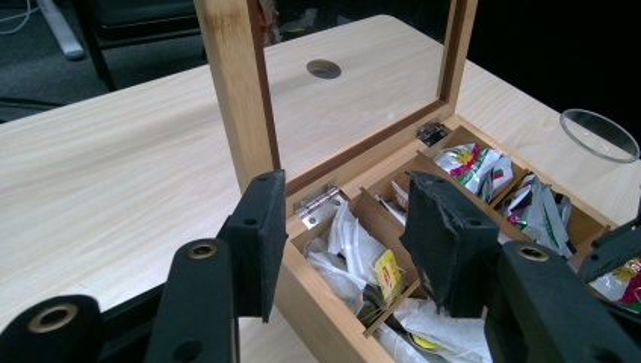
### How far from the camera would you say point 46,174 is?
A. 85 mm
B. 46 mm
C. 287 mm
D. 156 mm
C

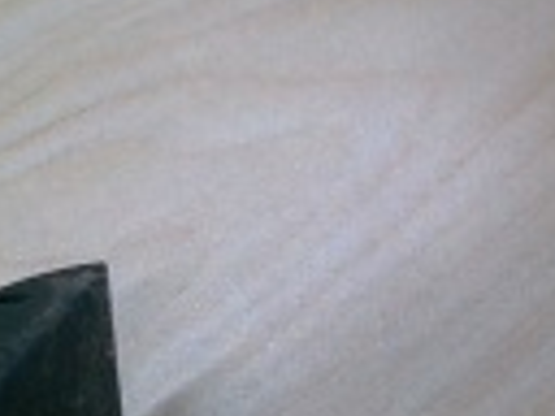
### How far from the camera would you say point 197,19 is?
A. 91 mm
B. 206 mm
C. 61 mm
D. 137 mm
D

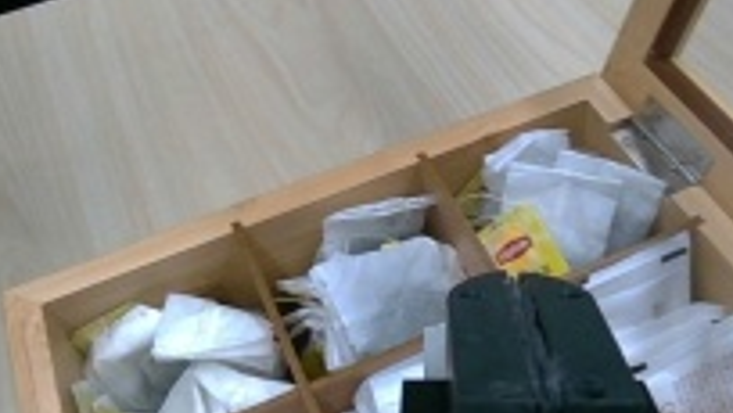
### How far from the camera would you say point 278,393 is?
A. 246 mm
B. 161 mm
A

